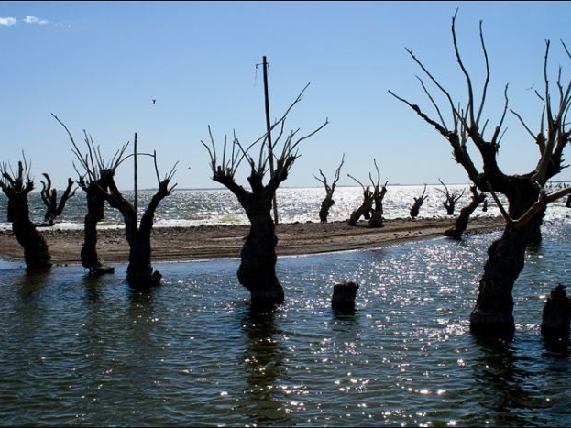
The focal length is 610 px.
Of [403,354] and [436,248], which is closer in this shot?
[403,354]

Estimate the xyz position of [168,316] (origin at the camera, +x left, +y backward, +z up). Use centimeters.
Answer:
(280, -1440, -245)

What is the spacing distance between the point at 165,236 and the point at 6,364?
828 inches

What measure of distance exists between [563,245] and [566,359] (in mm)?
21544

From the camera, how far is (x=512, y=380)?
32.4 feet

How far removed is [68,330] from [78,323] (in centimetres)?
54

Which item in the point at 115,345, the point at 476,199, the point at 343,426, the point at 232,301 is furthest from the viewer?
the point at 476,199

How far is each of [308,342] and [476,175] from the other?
4561 mm

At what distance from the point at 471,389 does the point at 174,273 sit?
1319cm

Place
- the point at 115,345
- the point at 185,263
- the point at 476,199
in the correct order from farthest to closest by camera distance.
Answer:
1. the point at 476,199
2. the point at 185,263
3. the point at 115,345

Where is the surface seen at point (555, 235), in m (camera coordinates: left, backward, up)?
(-16.08, -36.45, -1.26)

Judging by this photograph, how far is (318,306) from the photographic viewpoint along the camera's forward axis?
1532cm

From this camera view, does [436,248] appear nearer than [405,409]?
No

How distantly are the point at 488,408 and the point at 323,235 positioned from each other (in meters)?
22.8

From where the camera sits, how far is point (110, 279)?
19745 millimetres

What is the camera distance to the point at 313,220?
4872 cm

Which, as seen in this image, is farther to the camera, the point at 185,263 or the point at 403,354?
the point at 185,263

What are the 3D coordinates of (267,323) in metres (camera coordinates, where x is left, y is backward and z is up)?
(0.41, -13.63, -2.48)

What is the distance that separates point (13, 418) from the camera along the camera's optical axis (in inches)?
336

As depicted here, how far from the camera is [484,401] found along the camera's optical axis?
356 inches

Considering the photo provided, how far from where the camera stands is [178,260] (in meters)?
23.9

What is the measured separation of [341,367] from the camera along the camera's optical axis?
10541 mm

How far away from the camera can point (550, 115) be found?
10.4 metres
